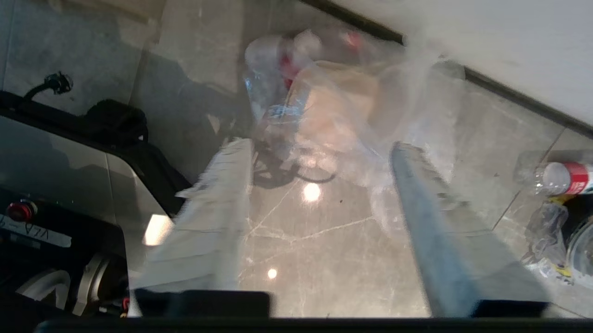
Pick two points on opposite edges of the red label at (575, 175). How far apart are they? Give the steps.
Real span ~ 6.1 cm
Opposite edges: (575, 163), (577, 193)
Span in pixels = sqrt((577 - 575)**2 + (193 - 163)**2) = 30 px
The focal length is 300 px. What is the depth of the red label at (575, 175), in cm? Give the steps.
Depth = focal length * real span / span in pixels = 300 * 6.1 / 30 = 61.0 cm
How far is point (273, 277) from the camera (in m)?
0.71
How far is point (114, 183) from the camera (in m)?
0.38
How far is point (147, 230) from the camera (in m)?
0.41
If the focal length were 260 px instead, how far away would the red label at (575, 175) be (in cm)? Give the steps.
Depth = focal length * real span / span in pixels = 260 * 6.1 / 30 = 52.9 cm
